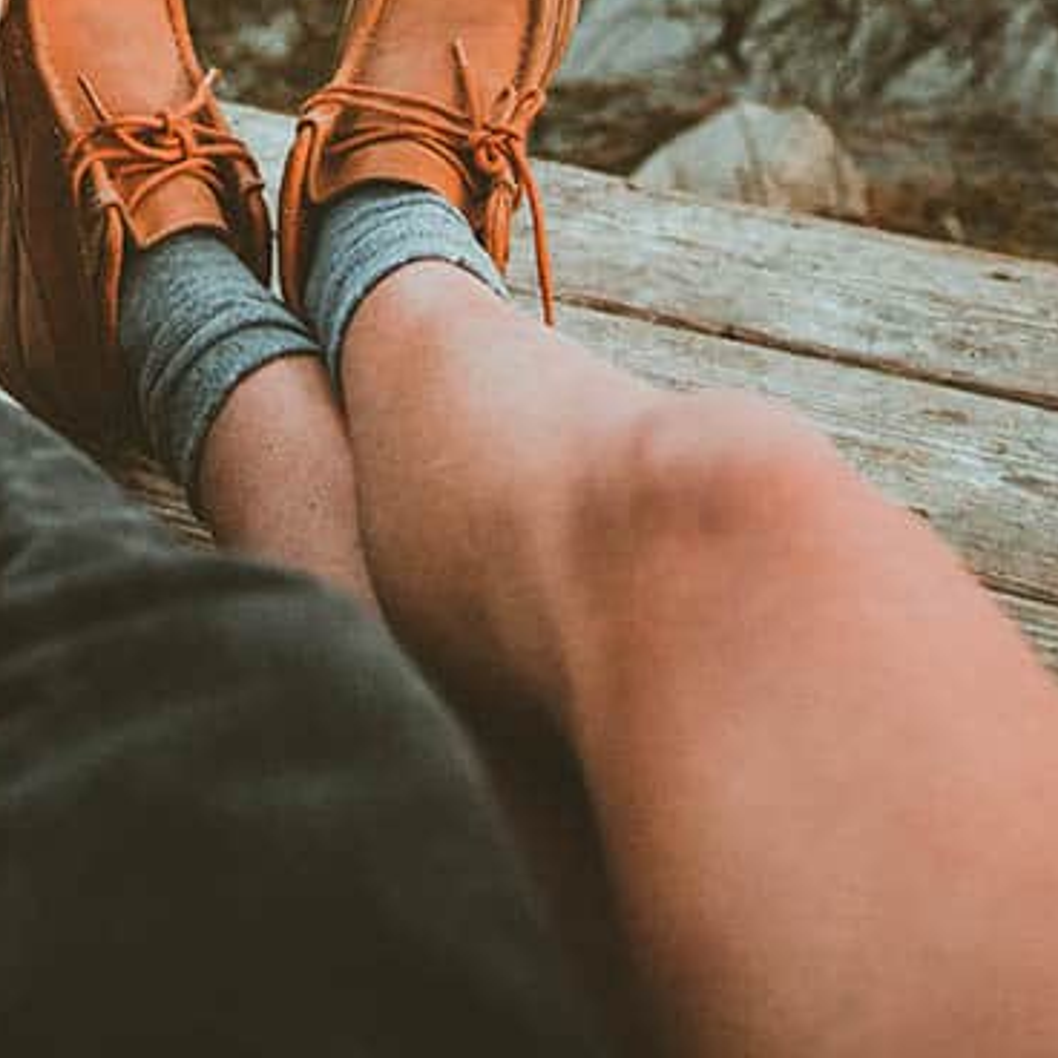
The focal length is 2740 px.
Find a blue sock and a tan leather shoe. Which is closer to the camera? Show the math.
Blue sock: at (196, 337), depth ≈ 87.9 cm
Tan leather shoe: at (93, 127), depth ≈ 97.2 cm
Compare the depths: 87.9 < 97.2
Closer to the camera: blue sock
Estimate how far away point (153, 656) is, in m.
0.599
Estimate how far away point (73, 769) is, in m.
0.585
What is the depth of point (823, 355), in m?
0.965
